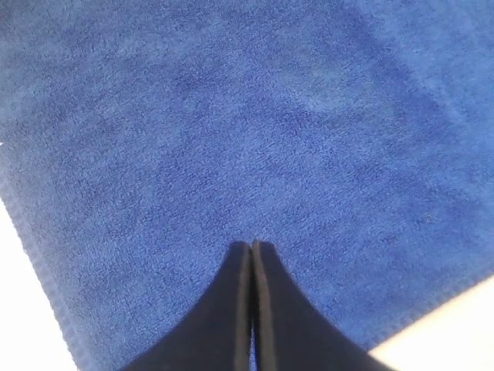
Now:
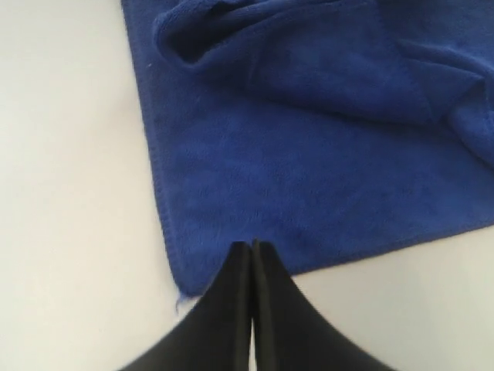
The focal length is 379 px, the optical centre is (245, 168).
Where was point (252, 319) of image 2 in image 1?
on the gripper
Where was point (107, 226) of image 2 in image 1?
[27, 350]
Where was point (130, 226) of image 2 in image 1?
[58, 343]
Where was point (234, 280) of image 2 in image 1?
on the gripper
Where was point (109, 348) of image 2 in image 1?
out of view
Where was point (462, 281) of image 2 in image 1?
out of view
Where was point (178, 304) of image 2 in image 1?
out of view
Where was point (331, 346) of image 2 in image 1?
on the gripper
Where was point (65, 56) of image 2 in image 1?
out of view
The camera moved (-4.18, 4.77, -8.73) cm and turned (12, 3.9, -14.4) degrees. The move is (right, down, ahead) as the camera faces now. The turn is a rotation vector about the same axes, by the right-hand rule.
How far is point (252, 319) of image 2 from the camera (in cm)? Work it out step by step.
Match in image 1: it moves with the camera, so can't triangulate
Depth ≈ 9.4 cm
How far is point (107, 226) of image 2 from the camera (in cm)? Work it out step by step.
Match in image 1: (27, 350)
Lens distortion: small
Without the rotation = (27, 350) rotated by (-12, -3.9, 14.4) degrees = (-96, 394)
Shift in x = -96 − 107 = -203 px
Pixels from centre = -96 − 245 = -341 px
Depth = (focal length × move right − pixels from centre × move ahead) / shift = (379 × (-4.18) − (-341) × (-8.73)) / (-203) = (-1584.22 − 2976.93) / (-203) = -4561.15 / (-203) = 22.5 cm
